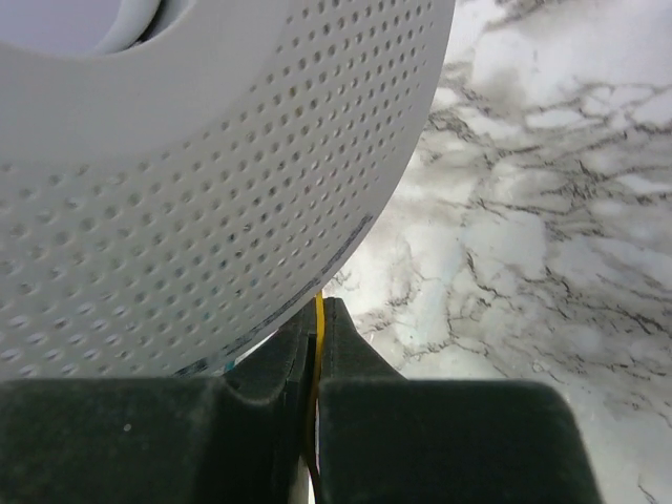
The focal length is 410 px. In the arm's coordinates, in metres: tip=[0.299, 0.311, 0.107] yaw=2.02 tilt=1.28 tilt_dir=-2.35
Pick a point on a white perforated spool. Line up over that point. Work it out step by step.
White perforated spool: pixel (194, 175)
Where the gripper would land: (463, 321)
Error right in the image ≈ 0.041 m, ignoring height (the point only appears left of the landing spot because of the viewpoint)
Error up in the image ≈ 0.017 m
Image right, in the arm's axes = (cos(yaw), sin(yaw)) = (cos(2.02), sin(2.02)) = (-0.434, 0.901)
Image up, in the arm's axes = (-sin(yaw), cos(yaw)) = (-0.901, -0.434)
Move = error right · image right + error up · image up = 0.041 · (-0.434, 0.901) + 0.017 · (-0.901, -0.434) = (-0.033, 0.030) m
New position = tip + move = (0.299, 0.311) + (-0.033, 0.030) = (0.266, 0.341) m
Length of the move = √((-0.033)² + 0.030²) = 0.045 m
Lined up before moving (within 0.02 m)? 0.045 ≥ 0.02, so no
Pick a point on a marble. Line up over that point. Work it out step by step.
Marble: pixel (515, 259)
Where the gripper would land: (463, 321)
Error right in the image ≈ 0.031 m
Error up in the image ≈ 0.025 m
Image right, in the arm's axes = (cos(yaw), sin(yaw)) = (cos(2.02), sin(2.02)) = (-0.434, 0.901)
Image up, in the arm's axes = (-sin(yaw), cos(yaw)) = (-0.901, -0.434)
Move = error right · image right + error up · image up = 0.031 · (-0.434, 0.901) + 0.025 · (-0.901, -0.434) = (-0.036, 0.017) m
New position = tip + move = (0.299, 0.311) + (-0.036, 0.017) = (0.263, 0.328) m
Length of the move = √((-0.036)² + 0.017²) = 0.040 m
Lined up before moving (within 0.02 m)? 0.040 ≥ 0.02, so no
